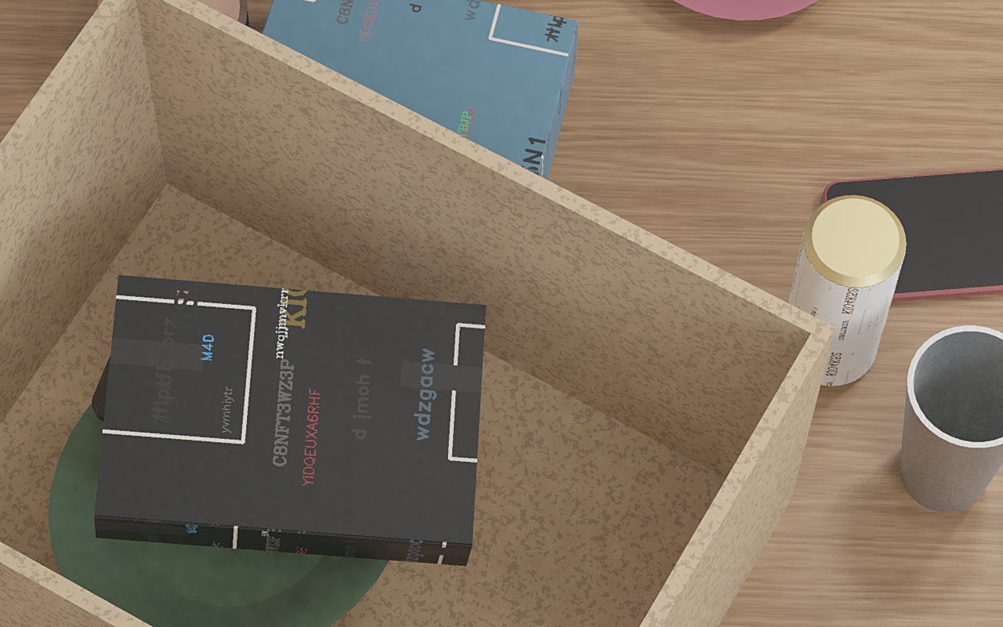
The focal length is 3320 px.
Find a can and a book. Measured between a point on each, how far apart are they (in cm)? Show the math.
Can: pixel (849, 279), depth ~ 169.9 cm
Book: pixel (291, 421), depth ~ 163.6 cm
Offset across the image ~ 29.0 cm
Depth offset = 169.9 - 163.6 = 6.3 cm
Distance = sqrt(offset across the image**2 + depth offset**2) = sqrt(29.0**2 + 6.3**2) = 29.7 cm
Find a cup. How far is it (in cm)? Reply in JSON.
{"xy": [959, 409], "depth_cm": 177.9}
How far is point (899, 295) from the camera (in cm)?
183.4
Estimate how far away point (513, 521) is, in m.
1.779
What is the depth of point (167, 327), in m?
1.647
